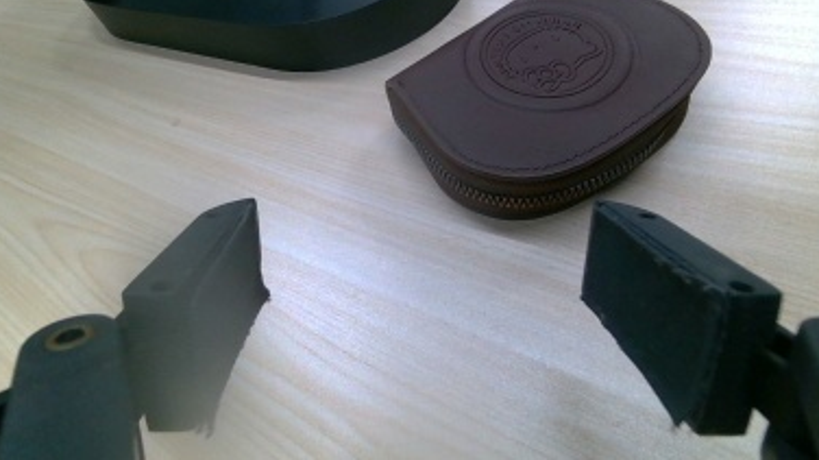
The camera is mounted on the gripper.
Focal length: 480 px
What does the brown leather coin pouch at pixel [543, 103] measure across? 10.9 cm
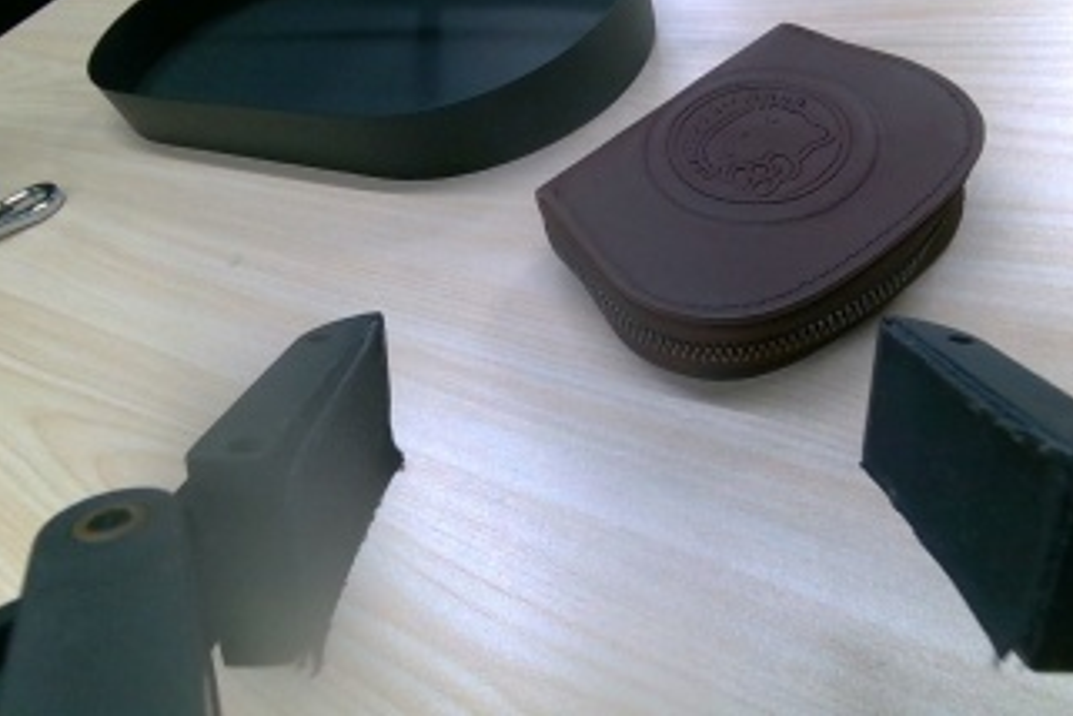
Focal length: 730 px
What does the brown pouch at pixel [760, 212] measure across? 10.8 cm
